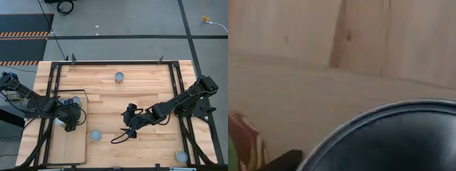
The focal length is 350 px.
The distance from the camera to the surface at 397,30 is 23 cm.
Between the surface at 397,99 and the surface at 396,160, the lens is nearest to the surface at 396,160.
The z-distance from the camera to the surface at 415,132 is 8 cm.
As the crow flies, the surface at 397,30 to the surface at 415,132 is 16 cm.
